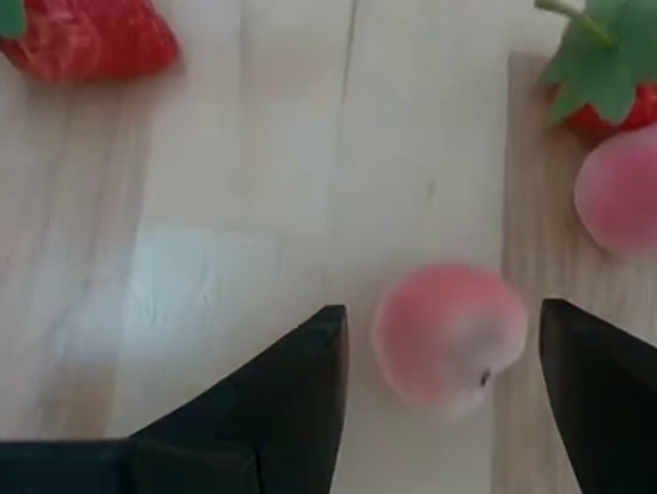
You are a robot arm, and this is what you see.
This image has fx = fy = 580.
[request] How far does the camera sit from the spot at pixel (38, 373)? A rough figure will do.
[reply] Looks like 13 cm.
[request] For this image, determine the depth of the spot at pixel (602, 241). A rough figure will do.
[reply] Roughly 14 cm from the viewpoint.
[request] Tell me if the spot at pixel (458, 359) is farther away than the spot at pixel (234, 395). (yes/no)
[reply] yes
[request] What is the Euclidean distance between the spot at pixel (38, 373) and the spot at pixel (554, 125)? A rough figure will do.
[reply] It's about 14 cm.
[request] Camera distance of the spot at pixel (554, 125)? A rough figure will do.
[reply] Close to 15 cm.
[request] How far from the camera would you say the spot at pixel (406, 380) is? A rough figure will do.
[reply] That's 12 cm.
